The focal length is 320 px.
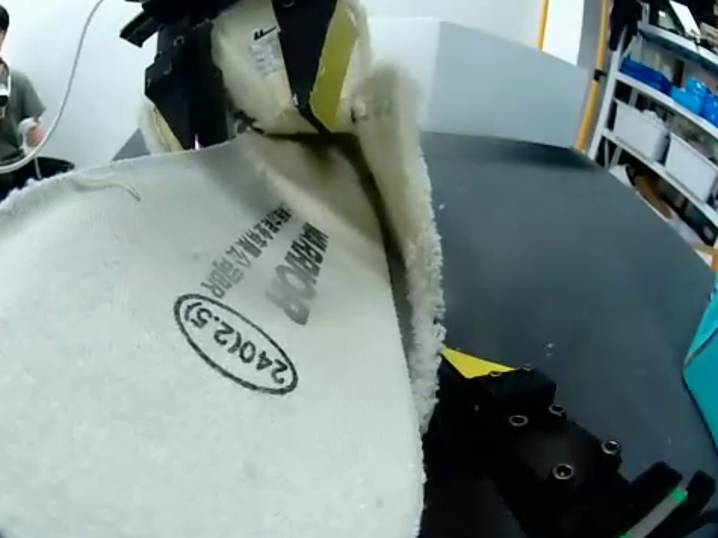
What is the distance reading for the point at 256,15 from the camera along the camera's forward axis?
0.286 feet

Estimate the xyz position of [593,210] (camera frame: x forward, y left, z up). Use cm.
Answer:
(26.3, -24.6, 5.3)

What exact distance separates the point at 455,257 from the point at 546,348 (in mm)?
77

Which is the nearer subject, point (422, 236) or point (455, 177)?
point (422, 236)

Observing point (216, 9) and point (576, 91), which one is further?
point (576, 91)

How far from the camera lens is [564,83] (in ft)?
1.119

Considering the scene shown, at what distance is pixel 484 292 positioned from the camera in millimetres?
166

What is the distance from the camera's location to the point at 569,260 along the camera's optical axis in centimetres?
19.6

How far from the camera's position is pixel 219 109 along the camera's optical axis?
0.308ft

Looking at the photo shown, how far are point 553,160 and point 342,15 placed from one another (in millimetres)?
392

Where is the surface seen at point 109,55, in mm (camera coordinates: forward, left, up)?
(889, 1147, 984)

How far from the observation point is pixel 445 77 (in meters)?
0.314

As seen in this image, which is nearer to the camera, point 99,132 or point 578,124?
point 578,124

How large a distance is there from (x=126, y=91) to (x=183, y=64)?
1.594 metres

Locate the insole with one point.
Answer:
(189, 396)

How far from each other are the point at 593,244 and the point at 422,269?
220 millimetres

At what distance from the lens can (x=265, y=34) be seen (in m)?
0.086

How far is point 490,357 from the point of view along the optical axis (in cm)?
13.5
